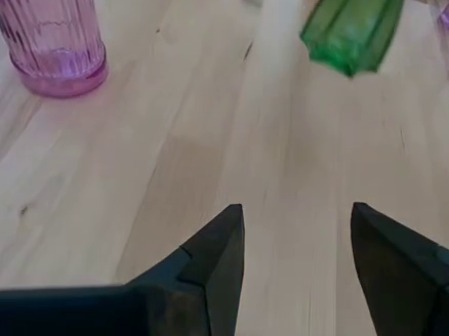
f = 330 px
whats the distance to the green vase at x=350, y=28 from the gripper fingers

about 17 centimeters

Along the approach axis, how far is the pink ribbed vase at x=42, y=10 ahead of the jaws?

about 13 centimeters

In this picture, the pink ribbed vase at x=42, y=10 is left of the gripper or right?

left

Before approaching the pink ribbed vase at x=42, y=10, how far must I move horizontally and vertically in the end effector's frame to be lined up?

14 centimeters left, 7 centimeters up

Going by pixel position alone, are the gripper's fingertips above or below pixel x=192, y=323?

above

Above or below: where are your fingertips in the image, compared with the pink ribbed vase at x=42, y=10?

below

